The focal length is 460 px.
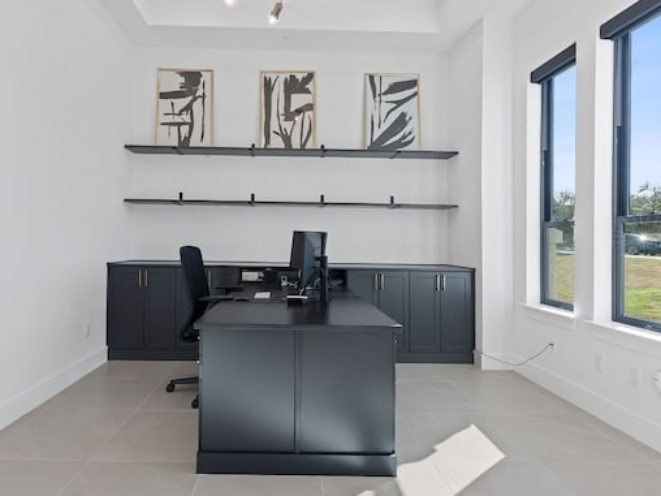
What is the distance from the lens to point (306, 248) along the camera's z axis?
9.88 feet

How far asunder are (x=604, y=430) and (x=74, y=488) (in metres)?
3.22

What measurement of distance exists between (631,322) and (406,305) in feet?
6.53

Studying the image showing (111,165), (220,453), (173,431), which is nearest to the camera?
(220,453)

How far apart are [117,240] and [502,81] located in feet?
14.0

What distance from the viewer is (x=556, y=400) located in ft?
12.3

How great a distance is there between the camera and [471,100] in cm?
489

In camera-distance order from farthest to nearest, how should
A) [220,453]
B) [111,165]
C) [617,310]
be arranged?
[111,165] > [617,310] > [220,453]

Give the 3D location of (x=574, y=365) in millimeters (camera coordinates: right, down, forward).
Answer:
(1862, 899, 3672)

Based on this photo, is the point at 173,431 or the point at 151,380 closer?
the point at 173,431

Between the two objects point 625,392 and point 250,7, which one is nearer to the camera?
point 625,392

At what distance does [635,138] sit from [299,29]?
318cm

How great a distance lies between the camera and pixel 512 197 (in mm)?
4610

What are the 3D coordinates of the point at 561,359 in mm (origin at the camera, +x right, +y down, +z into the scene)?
(1846, 900, 3837)

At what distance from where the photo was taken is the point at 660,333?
3.01 m

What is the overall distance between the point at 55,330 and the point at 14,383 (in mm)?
616

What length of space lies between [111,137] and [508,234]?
411cm

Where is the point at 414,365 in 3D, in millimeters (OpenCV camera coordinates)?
(850, 1201, 4784)

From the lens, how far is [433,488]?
232 centimetres

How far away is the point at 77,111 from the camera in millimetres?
3820

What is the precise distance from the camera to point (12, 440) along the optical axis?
2673mm

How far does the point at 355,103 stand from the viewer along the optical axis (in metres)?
5.40
